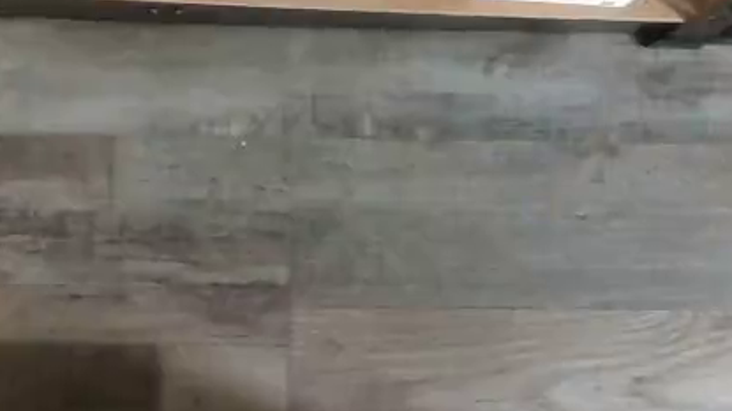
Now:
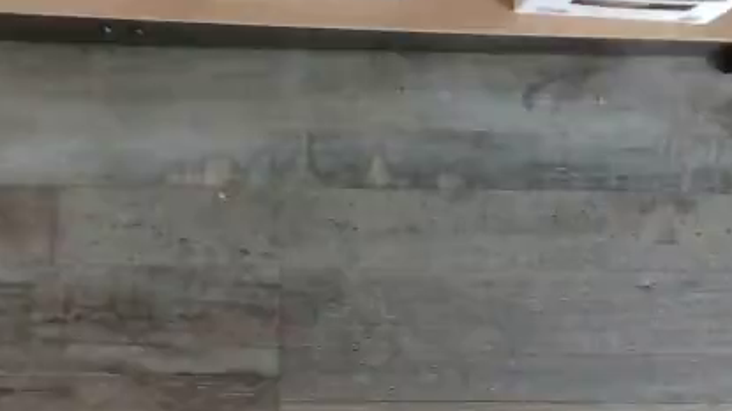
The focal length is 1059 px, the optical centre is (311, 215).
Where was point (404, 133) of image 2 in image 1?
[389, 94]
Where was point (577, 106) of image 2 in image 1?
[528, 73]
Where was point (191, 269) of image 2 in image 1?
[219, 201]
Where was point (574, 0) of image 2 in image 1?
out of view
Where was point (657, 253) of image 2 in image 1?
[590, 189]
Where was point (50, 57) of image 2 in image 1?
[106, 33]
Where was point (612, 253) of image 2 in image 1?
[555, 189]
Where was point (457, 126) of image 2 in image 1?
[432, 88]
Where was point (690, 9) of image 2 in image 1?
out of view
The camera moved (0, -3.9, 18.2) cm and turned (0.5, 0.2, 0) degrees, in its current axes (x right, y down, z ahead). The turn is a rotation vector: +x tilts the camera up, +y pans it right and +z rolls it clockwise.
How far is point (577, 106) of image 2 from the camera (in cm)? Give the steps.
Same point in image 1: (528, 73)
Lens distortion: small
With the camera's turn undone = (528, 73) rotated by (-0.5, -0.2, 0) degrees = (524, 82)
Parallax in x = 524 − 577 = -53 px
Pixels from centre = 524 − 311 = 213 px
Depth = (focal length × move right − pixels from centre × move ahead) ÷ parallax = (1059 × 0 − 213 × 18.2) ÷ (-53) = (0 − 3876.6) ÷ (-53) = -3876.6 ÷ (-53) = 73.1 cm
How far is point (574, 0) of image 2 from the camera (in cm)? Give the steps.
Same point in image 1: out of view, so can't triangulate
Estimated depth ≈ 62.0 cm
